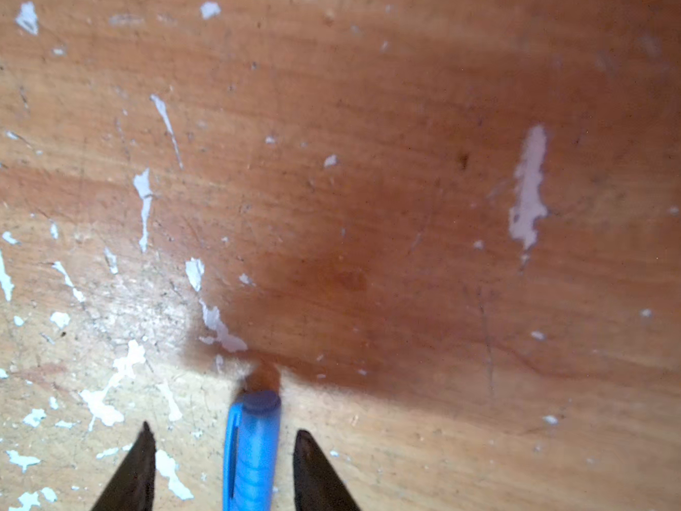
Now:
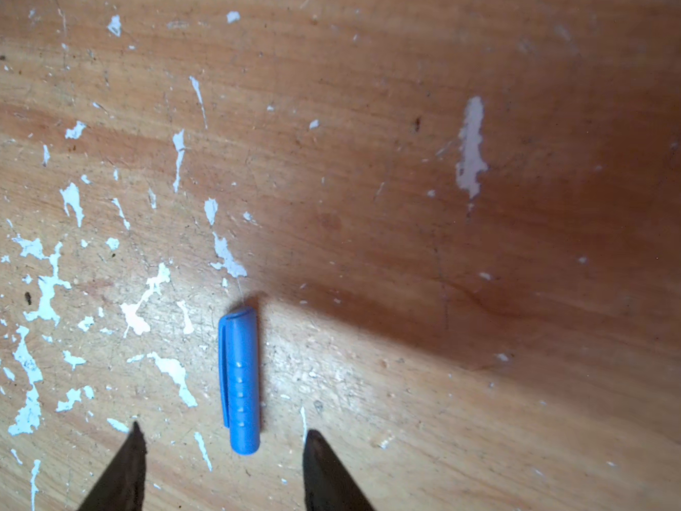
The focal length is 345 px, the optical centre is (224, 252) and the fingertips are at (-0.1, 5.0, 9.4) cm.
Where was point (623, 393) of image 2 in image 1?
[673, 445]
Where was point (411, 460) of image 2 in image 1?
out of view
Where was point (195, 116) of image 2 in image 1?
[164, 151]
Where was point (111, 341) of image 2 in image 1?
[72, 436]
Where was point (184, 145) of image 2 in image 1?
[151, 191]
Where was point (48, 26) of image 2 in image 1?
out of view
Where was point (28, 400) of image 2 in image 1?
out of view
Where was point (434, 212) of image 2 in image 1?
[481, 266]
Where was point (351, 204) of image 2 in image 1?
[380, 260]
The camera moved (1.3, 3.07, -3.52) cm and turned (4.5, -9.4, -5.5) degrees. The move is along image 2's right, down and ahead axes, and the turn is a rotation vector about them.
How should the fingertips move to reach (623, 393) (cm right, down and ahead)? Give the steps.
Same point in image 1: (673, 445)
Lens distortion: small
With the camera's turn undone = (673, 445) rotated by (-4.5, 9.4, 5.5) degrees = (879, 611)
Disparity in x = 879 - 623 = 256 px
Pixels from centre = 879 - 224 = 655 px
Depth = (focal length × move right - pixels from centre × move ahead) / disparity = (345 × 1.3 - 655 × (-3.52)) / 256 = (448.5 - (-2305.6)) / 256 = 2754.1 / 256 = 10.8 cm
Right of the camera ≈ 12.5 cm
Down from the camera ≈ 4.1 cm
Offset = (right, down, depth) - fingertips = (12.5, 4.1, 10.8) - (-0.1, 5.0, 9.4) = (12.6, -0.9, 1.4) cm
Between the fingers? no
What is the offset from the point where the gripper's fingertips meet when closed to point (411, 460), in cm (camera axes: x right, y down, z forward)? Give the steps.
Same point in image 1: out of view, so can't triangulate
Estimated depth ≈ 13.4 cm
Right of the camera ≈ 7.3 cm
Down from the camera ≈ 7.6 cm
Offset = (right, down, depth) - fingertips = (7.3, 7.6, 13.4) - (-0.1, 5.0, 9.4) = (7.4, 2.6, 4.0) cm
Between the fingers? no
